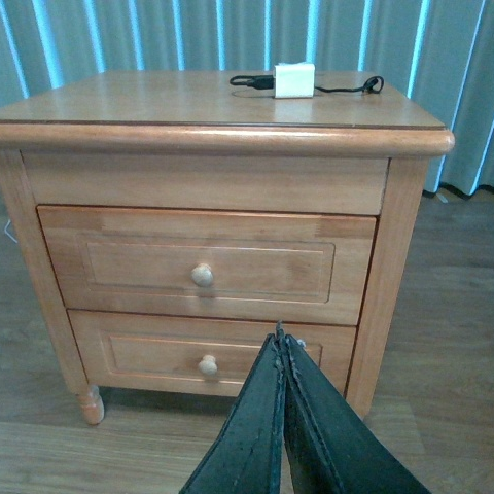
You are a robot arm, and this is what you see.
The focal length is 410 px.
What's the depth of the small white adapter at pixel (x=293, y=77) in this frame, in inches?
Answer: 19.5 inches.
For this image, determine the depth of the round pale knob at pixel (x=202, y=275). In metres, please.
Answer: 0.460 metres.
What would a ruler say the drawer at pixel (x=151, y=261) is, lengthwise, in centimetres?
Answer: 37.1 centimetres.
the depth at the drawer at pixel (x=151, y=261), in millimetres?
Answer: 481 millimetres.
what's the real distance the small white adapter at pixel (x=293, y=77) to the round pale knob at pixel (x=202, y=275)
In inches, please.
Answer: 10.4 inches.
